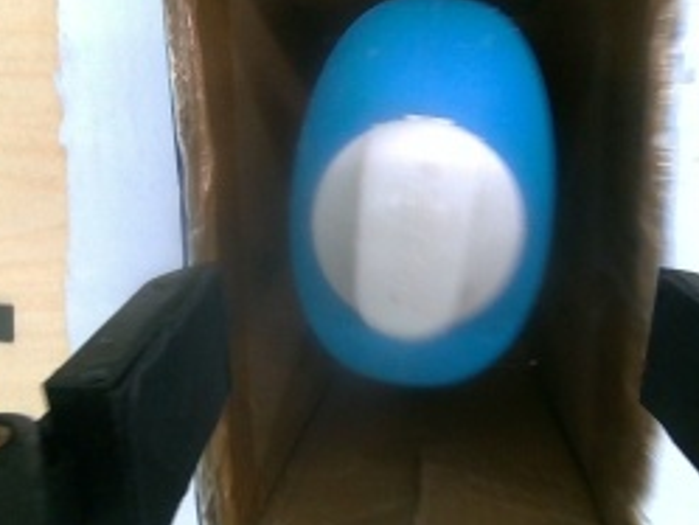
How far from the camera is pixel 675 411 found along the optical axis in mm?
88

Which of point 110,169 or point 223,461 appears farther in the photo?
point 110,169

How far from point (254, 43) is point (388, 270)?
96mm

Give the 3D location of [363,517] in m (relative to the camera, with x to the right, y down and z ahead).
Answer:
(0.004, 0.063, 0.150)

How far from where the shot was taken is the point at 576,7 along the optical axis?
0.531ft

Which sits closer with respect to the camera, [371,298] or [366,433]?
[371,298]

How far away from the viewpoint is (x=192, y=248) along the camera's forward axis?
0.14 metres

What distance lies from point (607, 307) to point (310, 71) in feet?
0.47

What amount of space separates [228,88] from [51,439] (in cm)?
9.8

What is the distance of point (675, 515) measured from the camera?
0.29 metres

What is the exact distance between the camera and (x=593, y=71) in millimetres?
147

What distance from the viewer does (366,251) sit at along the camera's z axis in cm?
10.0

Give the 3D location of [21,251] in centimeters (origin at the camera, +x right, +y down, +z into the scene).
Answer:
(-17.9, -0.6, 33.9)

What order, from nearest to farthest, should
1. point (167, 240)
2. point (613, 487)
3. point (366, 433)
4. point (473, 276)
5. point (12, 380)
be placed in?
point (473, 276), point (613, 487), point (366, 433), point (167, 240), point (12, 380)

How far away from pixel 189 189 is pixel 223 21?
0.04 metres

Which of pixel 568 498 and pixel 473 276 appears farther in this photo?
pixel 568 498

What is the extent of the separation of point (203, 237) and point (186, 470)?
6.0 centimetres

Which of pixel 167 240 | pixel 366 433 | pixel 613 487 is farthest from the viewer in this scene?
pixel 167 240

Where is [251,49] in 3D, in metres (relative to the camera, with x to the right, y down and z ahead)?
(-0.026, -0.057, 0.164)

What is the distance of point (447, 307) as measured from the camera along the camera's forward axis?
99 millimetres

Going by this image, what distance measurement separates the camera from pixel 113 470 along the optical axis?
0.07 meters

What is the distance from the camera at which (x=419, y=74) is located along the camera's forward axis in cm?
11.9

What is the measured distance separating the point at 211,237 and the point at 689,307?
0.305 ft
